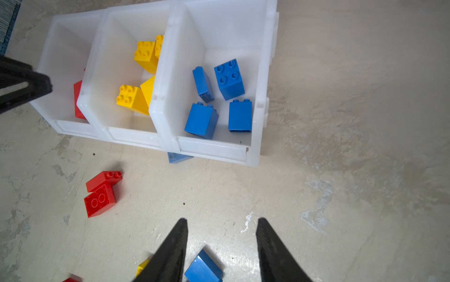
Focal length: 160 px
Of the blue wedged brick at (239, 118) and the blue lego brick at (227, 72), the manipulator's fingertips sit nearer to the blue wedged brick.
